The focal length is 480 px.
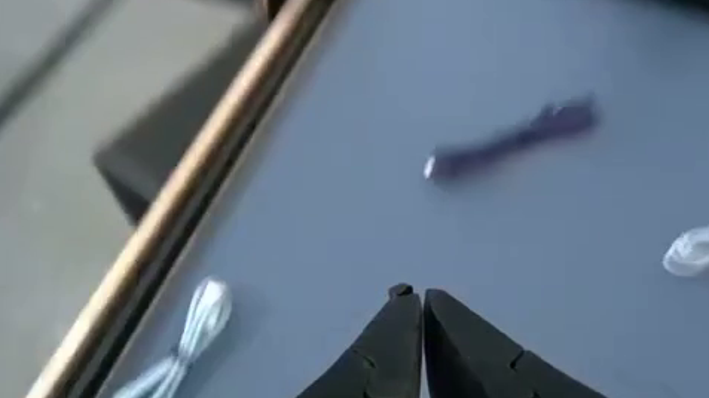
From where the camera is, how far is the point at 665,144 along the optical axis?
42.3cm

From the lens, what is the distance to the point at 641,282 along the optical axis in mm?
358

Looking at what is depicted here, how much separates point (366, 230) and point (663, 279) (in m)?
0.24

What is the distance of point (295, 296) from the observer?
351 mm

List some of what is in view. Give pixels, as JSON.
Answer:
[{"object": "purple cable", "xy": [509, 141]}, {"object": "white cable", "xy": [189, 346]}]

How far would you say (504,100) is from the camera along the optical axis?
446 millimetres

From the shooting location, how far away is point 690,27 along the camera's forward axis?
498 mm

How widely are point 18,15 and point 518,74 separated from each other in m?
1.85

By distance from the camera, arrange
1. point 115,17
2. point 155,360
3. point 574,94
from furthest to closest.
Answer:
point 115,17 → point 574,94 → point 155,360

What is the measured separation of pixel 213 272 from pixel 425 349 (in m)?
0.29

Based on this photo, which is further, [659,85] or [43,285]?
[43,285]

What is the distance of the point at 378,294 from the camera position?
1.157 feet

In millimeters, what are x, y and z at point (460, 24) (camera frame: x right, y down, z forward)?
(108, -177, 494)

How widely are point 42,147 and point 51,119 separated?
102 mm

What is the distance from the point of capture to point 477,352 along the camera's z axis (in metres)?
0.07

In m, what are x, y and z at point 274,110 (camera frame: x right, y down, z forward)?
(-0.071, -0.078, 0.436)

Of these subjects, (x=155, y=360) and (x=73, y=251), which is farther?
(x=73, y=251)

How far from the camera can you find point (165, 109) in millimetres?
878
